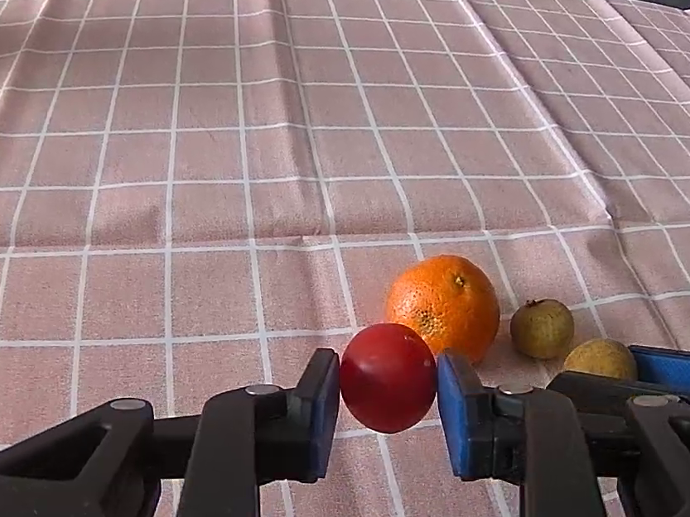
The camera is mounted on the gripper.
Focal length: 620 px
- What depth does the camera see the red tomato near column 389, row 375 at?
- approx. 14.4 cm
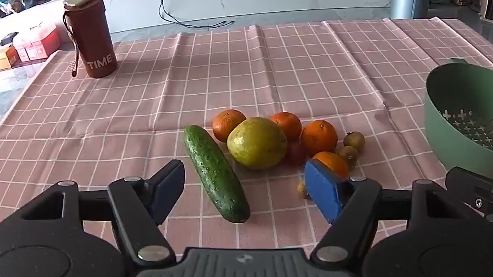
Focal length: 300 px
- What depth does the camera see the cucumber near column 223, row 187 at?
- approx. 30.2 cm
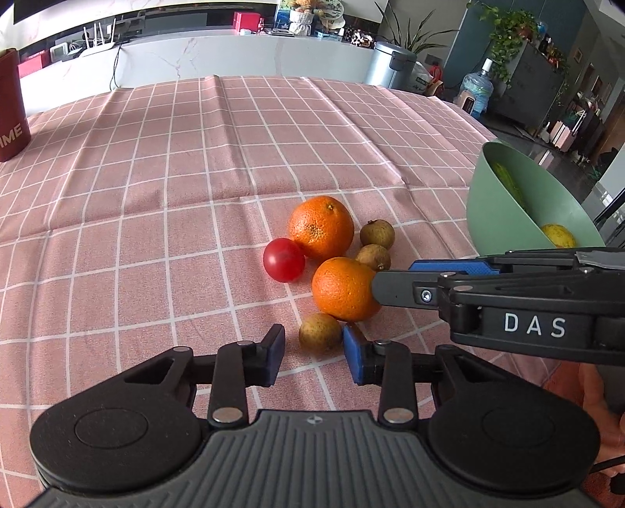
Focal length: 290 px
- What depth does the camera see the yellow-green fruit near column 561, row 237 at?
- approx. 22.0 cm
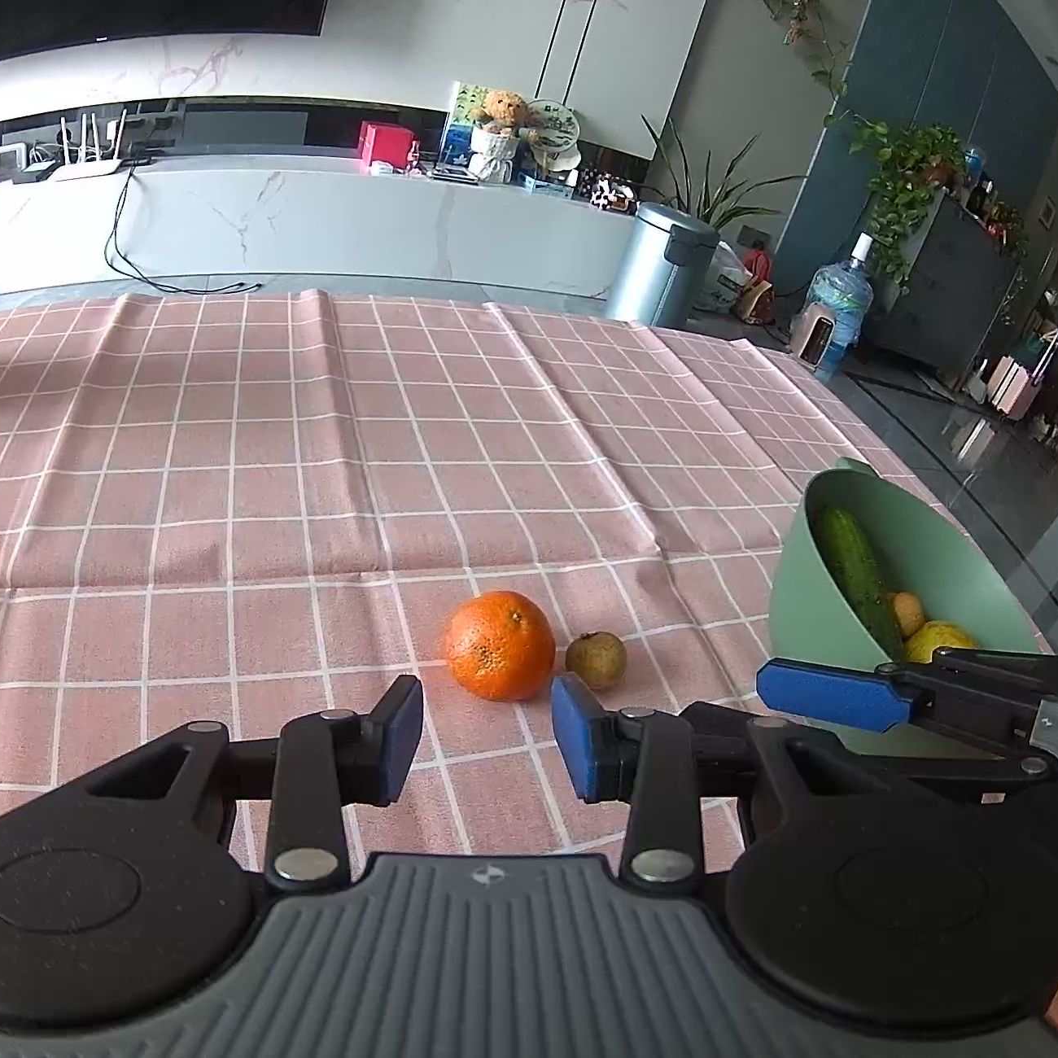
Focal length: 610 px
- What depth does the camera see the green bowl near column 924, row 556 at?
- approx. 33.1 cm
